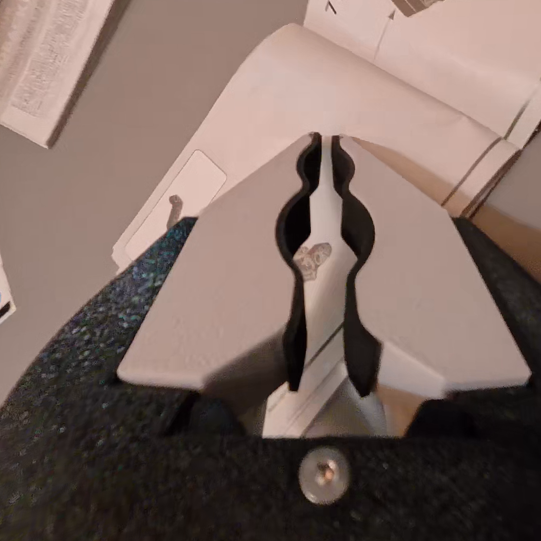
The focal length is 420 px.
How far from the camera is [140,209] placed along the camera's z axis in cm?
19.8

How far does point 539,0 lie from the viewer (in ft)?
0.359

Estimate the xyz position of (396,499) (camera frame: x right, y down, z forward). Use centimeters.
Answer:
(1.5, 2.5, 5.3)

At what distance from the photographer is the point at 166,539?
0.054 m

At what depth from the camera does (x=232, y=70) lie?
18.1 centimetres

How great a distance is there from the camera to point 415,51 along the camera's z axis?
0.134 meters

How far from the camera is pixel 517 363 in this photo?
66 mm

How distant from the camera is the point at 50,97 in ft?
0.766

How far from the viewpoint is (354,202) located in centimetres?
9.9

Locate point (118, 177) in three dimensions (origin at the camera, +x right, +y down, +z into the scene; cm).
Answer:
(-7.0, -4.7, 20.7)

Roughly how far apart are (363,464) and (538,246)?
9.8 cm

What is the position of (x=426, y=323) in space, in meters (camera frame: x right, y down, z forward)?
(0.027, 0.008, 0.073)

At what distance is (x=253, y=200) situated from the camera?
10.2 centimetres
